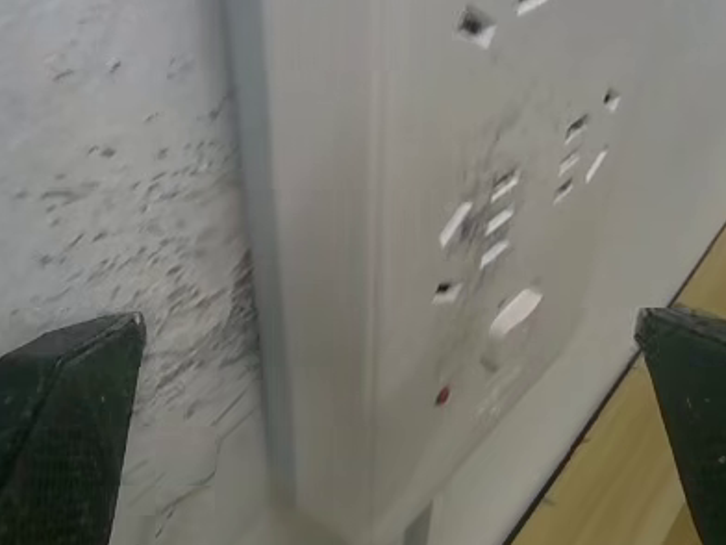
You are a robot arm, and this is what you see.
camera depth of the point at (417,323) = 12.0 centimeters.
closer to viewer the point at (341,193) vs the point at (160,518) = The point at (341,193).
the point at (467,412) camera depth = 15.6 centimeters.
